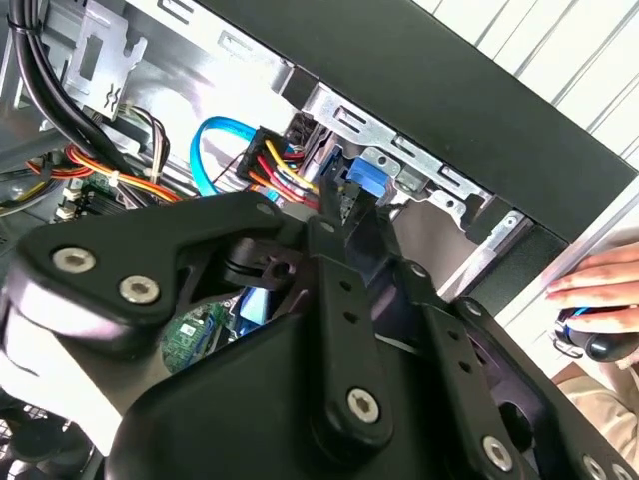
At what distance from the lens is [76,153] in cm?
22.8

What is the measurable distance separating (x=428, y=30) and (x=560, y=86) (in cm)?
23.4

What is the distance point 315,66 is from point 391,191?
6.4cm

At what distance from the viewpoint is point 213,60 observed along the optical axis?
29.1cm

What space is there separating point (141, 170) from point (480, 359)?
300 millimetres

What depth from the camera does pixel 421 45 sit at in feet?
0.42

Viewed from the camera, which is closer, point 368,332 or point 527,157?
point 368,332

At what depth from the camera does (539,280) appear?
0.38 metres

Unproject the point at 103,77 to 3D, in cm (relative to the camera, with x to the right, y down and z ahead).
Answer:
(-13.3, -9.9, 24.2)

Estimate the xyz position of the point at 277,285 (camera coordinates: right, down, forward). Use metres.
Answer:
(-0.012, 0.013, 0.111)

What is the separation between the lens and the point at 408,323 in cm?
10.5

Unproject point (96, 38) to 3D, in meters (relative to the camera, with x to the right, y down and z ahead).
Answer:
(-0.132, -0.118, 0.232)

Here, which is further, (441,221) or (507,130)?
(441,221)

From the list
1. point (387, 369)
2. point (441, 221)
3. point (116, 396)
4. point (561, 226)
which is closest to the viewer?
point (116, 396)

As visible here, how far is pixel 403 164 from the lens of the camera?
16.4 centimetres

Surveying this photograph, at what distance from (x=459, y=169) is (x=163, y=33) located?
0.809 feet

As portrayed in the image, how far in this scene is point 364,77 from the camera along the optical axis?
13.3cm

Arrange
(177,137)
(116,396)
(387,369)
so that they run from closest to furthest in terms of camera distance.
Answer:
(116,396), (387,369), (177,137)

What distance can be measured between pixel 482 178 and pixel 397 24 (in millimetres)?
63

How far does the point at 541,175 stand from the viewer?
14.7 centimetres

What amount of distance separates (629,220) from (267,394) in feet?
1.33

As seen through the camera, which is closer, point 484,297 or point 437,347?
point 437,347

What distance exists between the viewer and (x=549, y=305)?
383 mm
